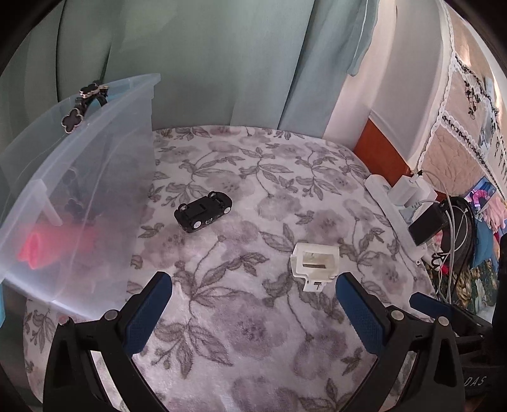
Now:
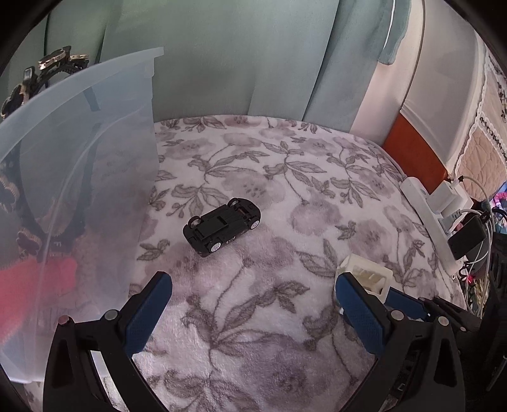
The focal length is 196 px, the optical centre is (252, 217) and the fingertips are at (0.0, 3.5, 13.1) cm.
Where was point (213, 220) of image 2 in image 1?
[196, 206]
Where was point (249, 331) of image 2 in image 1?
[220, 287]
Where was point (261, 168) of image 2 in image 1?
[237, 170]
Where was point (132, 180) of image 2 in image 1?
[134, 179]
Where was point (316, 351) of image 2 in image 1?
[273, 307]
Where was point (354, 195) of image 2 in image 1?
[316, 190]
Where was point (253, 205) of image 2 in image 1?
[227, 197]
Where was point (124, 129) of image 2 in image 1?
[130, 140]
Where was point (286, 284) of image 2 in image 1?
[250, 255]
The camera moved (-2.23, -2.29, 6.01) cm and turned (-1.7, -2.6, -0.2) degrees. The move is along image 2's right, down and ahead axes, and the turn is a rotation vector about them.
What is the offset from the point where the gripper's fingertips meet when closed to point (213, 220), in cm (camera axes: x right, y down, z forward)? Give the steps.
Match in image 1: (196, 206)
Lens distortion: small
Without the rotation = (196, 206) rotated by (1.7, 2.6, 0.2) degrees = (205, 200)
Parallax in y = 200 - 220 = -20 px
Pixels from centre = 200 - 217 = -17 px
Depth = (focal length * move down - pixels from centre * move ahead) / parallax = (196 * (-2.29) - (-17) * 6.01) / (-20) = (-448.84 - (-102.17)) / (-20) = -346.67 / (-20) = 17.3 cm
Right of the camera = (x - centre x) * depth / focal length = (213 - 252) * 17.3 / 196 = -3.4 cm
Down from the camera = (y - centre y) * depth / focal length = (220 - 217) * 17.3 / 196 = 0.3 cm
From the fingertips = (right, down, depth) - fingertips = (-3.4, 0.3, 17.3) - (0.0, 3.5, 13.1) = (-3.4, -3.2, 4.2) cm
If I closed now, would that point be between the fingertips? no
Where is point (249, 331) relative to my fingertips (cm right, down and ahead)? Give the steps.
Match in image 1: (220, 287)
Lens distortion: too large to triangulate
Depth by eye ≈ 13.6 cm
Right of the camera ≈ -0.2 cm
Down from the camera ≈ 8.9 cm
From the fingertips = (right, down, depth) - fingertips = (-0.2, 8.9, 13.6) - (0.0, 3.5, 13.1) = (-0.2, 5.4, 0.5) cm
If I closed now, would that point be between the fingertips? no
